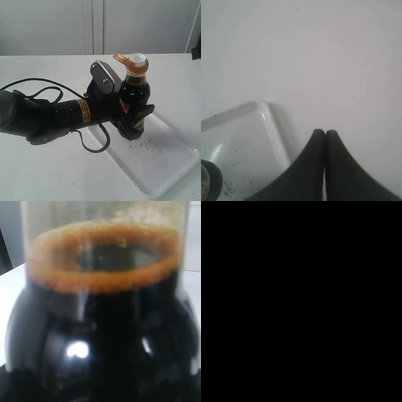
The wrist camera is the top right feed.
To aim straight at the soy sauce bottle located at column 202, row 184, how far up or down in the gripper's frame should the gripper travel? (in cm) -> down: 10.3
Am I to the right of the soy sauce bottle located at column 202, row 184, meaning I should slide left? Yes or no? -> Yes.
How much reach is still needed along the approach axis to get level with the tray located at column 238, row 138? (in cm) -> 19.0
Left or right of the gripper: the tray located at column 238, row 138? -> left
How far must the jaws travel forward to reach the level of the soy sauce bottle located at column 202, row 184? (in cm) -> 7.9
